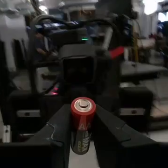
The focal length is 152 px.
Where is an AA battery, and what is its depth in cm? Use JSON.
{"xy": [81, 124], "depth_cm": 8.7}
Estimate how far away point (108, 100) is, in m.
0.185
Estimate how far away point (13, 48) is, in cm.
541.9
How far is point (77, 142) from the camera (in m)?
0.094
